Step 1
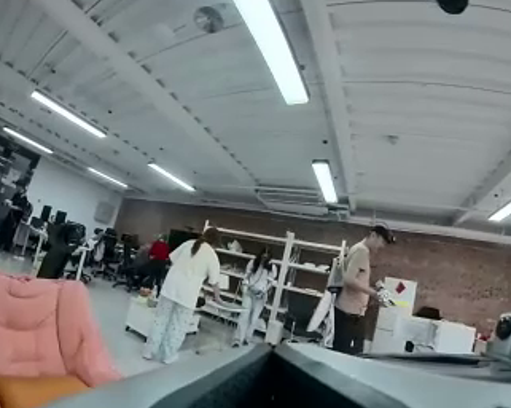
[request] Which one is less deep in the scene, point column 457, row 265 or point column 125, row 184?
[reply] point column 457, row 265
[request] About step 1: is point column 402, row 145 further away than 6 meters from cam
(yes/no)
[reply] no
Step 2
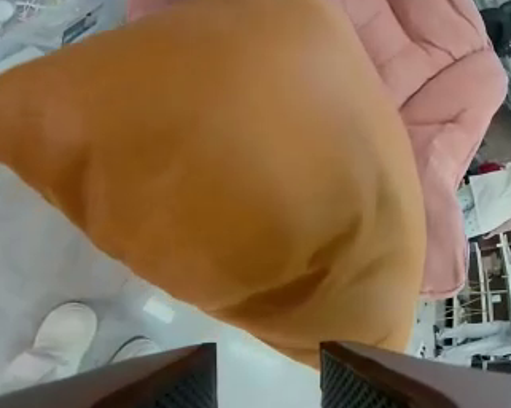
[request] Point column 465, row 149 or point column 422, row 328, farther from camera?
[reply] point column 422, row 328
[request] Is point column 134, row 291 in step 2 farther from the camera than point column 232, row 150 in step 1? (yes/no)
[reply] no
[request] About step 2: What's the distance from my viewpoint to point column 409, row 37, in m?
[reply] around 0.48 meters
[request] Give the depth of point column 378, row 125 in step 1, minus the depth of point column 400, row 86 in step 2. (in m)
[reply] 1.86 meters
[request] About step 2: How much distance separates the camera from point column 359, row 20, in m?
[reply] around 0.46 meters
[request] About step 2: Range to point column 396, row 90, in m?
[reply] around 0.52 meters
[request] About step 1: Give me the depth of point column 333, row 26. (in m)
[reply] around 1.50 meters
